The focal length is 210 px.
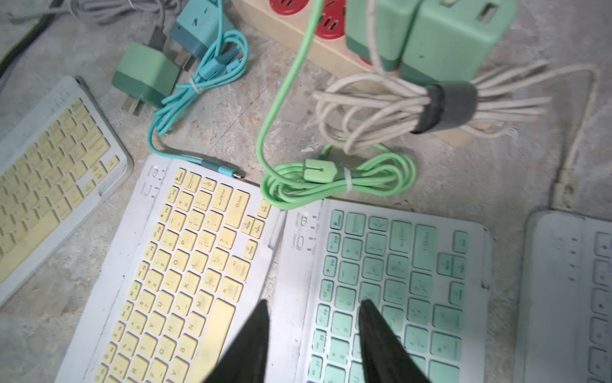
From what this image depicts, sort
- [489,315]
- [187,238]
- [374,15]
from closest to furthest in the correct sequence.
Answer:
[374,15], [489,315], [187,238]

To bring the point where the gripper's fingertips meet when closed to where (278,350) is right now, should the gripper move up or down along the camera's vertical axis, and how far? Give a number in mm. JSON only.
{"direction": "down", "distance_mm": 63}

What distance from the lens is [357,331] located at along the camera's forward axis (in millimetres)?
156

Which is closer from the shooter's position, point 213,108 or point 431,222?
point 431,222

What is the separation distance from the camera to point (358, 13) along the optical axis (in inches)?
5.28

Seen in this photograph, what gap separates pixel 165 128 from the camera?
20.0 centimetres

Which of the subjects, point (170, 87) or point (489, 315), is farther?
point (170, 87)

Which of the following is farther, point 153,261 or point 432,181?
point 153,261

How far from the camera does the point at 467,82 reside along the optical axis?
0.117 meters

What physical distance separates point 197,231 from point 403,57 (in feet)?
0.665

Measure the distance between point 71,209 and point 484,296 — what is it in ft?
1.209

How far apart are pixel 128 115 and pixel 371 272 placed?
28.0 centimetres

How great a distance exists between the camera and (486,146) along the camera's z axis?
16.6 centimetres

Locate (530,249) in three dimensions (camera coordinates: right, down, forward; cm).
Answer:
(15.0, 3.9, 14.7)

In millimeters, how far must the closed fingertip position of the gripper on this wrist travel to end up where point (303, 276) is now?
74

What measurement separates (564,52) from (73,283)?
464 mm

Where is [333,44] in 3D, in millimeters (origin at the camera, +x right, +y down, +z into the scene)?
(18, -109, 174)

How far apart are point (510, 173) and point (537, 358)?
0.114 metres

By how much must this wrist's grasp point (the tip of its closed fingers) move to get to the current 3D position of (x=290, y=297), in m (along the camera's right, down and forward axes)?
(-0.017, 0.028, 0.072)

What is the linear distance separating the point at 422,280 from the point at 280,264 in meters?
0.107

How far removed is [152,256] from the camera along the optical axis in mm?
191

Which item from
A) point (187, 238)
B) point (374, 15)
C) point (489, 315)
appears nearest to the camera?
point (374, 15)

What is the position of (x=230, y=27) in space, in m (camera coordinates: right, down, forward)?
(-0.077, -0.143, 0.204)

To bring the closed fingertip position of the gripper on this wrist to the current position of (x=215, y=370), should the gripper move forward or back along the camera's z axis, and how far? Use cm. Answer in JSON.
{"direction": "back", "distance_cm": 3.4}

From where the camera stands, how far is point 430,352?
0.146 metres

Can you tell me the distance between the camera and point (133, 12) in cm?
25.0

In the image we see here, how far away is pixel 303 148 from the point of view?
190 millimetres
